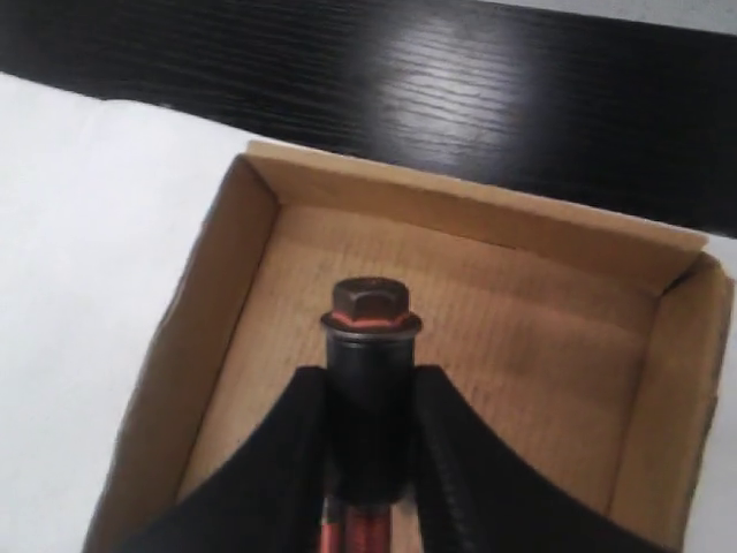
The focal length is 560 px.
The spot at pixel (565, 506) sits 7.0 centimeters from the camera.
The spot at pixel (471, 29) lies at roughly 24.9 centimeters from the camera.
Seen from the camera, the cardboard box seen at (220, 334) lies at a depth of 22.7 centimeters.
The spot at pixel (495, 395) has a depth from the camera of 20.5 centimeters.
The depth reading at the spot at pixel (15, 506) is 23.8 centimeters.
